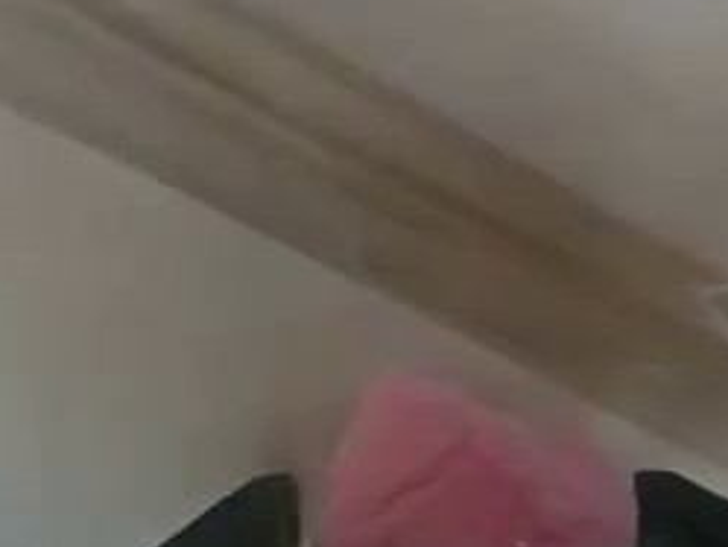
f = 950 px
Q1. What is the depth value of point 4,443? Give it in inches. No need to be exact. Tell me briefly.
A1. In camera coordinates, point 4,443 has a depth of 4 inches.

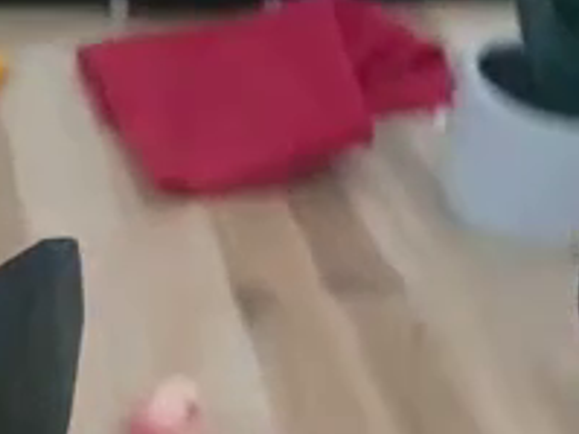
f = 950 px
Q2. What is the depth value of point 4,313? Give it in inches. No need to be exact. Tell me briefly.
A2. In camera coordinates, point 4,313 has a depth of 3 inches.

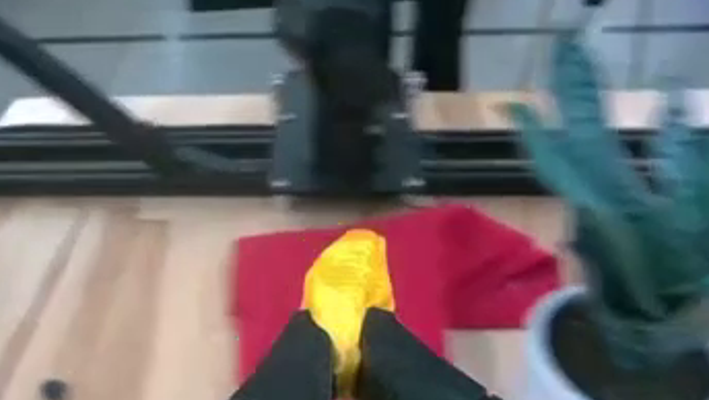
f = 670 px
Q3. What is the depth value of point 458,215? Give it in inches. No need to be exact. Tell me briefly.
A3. In camera coordinates, point 458,215 has a depth of 19 inches.

